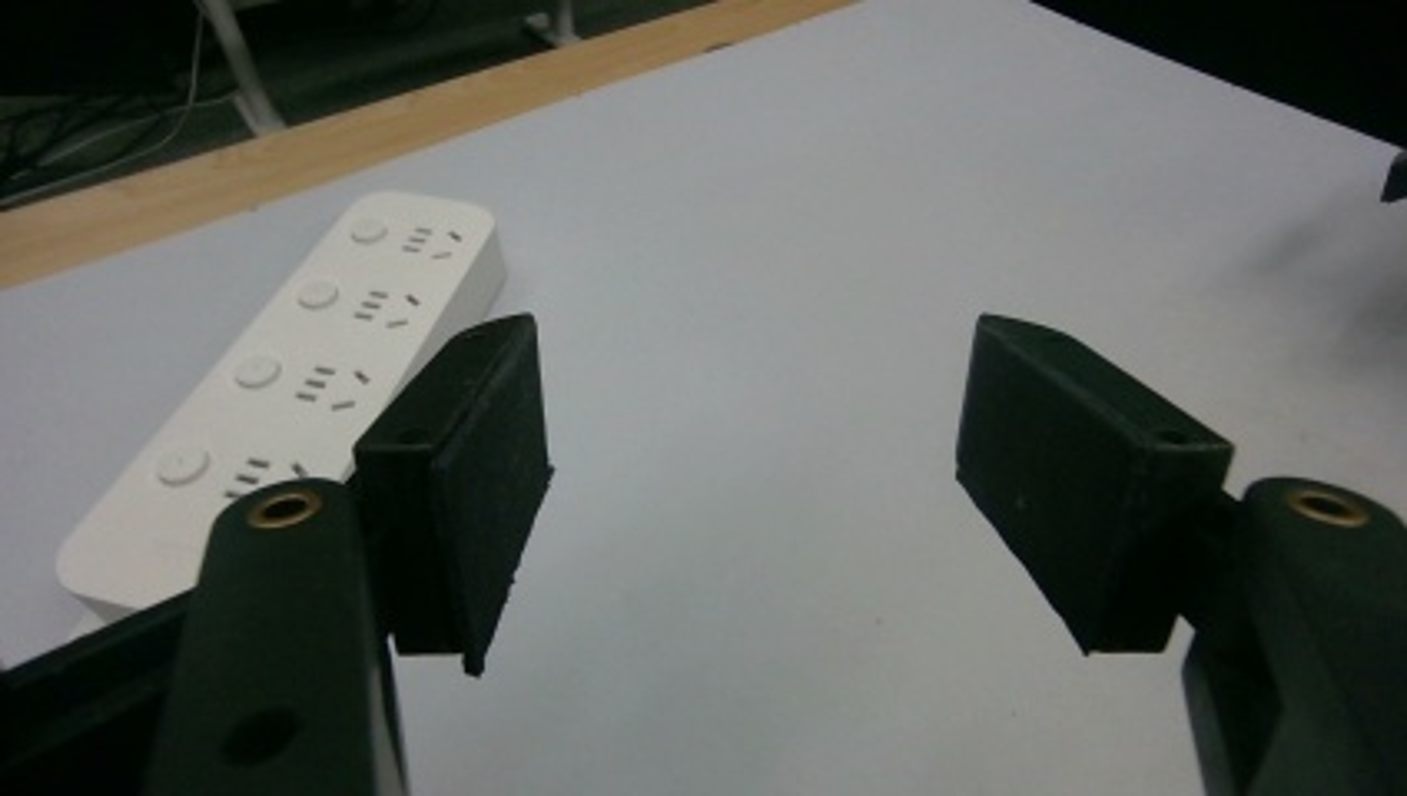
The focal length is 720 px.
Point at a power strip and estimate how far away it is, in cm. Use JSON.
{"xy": [283, 389], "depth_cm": 25.3}
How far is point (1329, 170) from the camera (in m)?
0.456
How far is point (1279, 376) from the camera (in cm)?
33.5
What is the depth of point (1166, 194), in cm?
43.0
